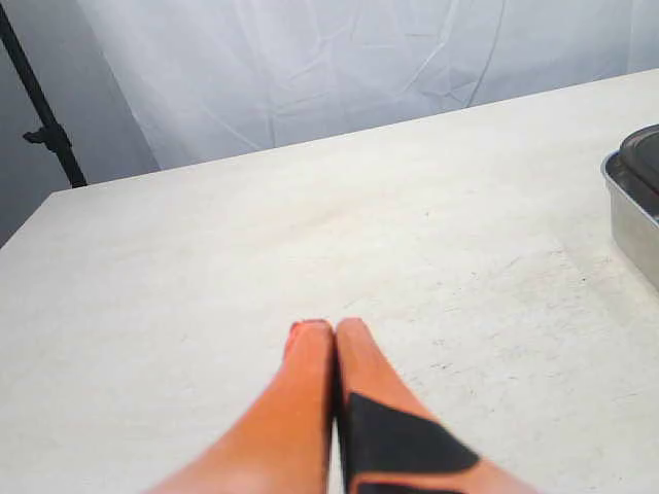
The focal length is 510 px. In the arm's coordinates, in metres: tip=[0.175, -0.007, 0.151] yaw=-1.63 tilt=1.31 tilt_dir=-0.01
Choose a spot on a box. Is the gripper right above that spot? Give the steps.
Box: at (633, 206)
Going straight down, the gripper lands: below the picture
Error right in the picture ≈ 0.183 m
Error up in the picture ≈ 0.204 m
Picture right, in the arm's axes = (cos(yaw), sin(yaw)) = (cos(-1.63), sin(-1.63)) = (-0.059, -0.998)
Picture up, in the arm's axes = (-sin(yaw), cos(yaw)) = (0.998, -0.059)
Move = error right × picture right + error up × picture up = 0.183 × (-0.059, -0.998) + 0.204 × (0.998, -0.059) = (0.193, -0.195) m
New position = tip + move = (0.175, -0.007) + (0.193, -0.195) = (0.368, -0.202) m
Length of the move = √(0.193² + (-0.195)²) = 0.274 m
Lined up (within 0.02 m)? 0.274 ≥ 0.02, so no
